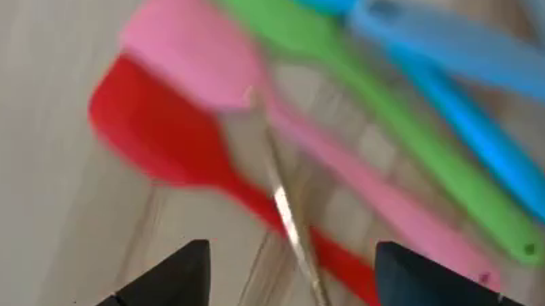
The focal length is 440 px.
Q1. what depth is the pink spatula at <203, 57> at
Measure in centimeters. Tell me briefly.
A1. The estimated depth of the pink spatula at <203, 57> from the camera is 19.1 centimeters.

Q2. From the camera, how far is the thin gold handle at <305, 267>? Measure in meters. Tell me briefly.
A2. The range from the camera to the thin gold handle at <305, 267> is 0.201 meters.

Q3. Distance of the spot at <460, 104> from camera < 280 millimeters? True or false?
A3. True

